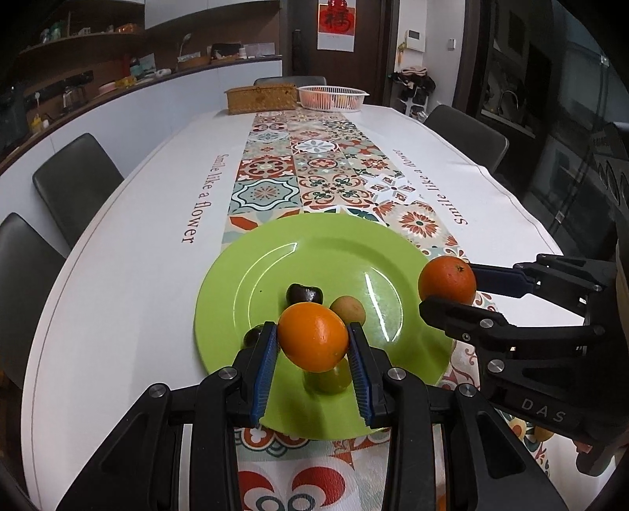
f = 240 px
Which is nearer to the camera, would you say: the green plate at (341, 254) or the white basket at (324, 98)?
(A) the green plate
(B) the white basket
A

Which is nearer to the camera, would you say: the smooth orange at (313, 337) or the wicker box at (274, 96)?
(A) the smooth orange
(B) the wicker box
A

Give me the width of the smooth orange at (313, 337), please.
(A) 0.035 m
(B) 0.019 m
A

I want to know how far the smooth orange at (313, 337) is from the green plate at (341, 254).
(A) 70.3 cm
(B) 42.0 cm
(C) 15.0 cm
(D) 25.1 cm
C

